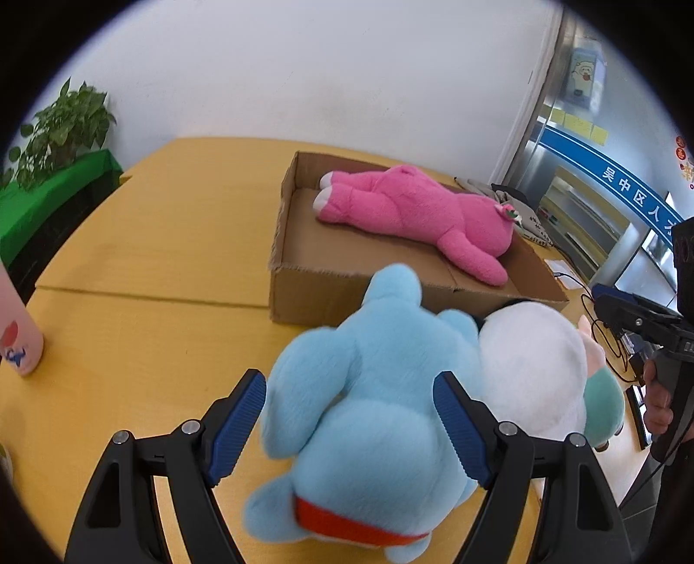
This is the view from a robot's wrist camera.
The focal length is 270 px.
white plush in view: True
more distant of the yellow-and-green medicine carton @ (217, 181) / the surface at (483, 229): No yellow-and-green medicine carton visible
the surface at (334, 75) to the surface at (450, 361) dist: 822 millimeters
